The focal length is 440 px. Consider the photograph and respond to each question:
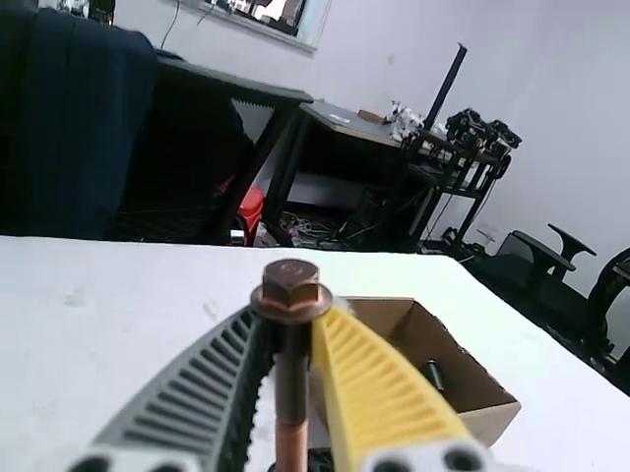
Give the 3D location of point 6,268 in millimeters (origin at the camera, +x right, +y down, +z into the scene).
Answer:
(-275, 28, 395)

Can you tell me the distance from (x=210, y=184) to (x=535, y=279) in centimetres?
126.6

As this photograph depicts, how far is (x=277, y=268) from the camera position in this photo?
11.7 cm

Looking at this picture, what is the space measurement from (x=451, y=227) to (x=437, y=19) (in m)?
1.08

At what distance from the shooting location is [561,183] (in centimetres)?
226.1

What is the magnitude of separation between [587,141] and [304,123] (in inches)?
54.36

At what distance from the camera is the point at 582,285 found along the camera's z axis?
213.0cm

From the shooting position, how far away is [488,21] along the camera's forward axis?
7.684 ft

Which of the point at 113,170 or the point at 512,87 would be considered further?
the point at 512,87

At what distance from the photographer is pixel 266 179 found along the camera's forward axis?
220.0 centimetres

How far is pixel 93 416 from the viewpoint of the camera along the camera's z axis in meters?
0.29

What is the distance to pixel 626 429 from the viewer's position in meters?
0.48

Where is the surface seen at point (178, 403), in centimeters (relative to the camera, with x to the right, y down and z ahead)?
(-2.7, 3.3, 8.8)

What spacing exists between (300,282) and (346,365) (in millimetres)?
28

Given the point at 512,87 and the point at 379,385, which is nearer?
the point at 379,385

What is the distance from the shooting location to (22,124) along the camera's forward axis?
40.0 cm

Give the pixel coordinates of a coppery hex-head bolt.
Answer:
[290, 285]
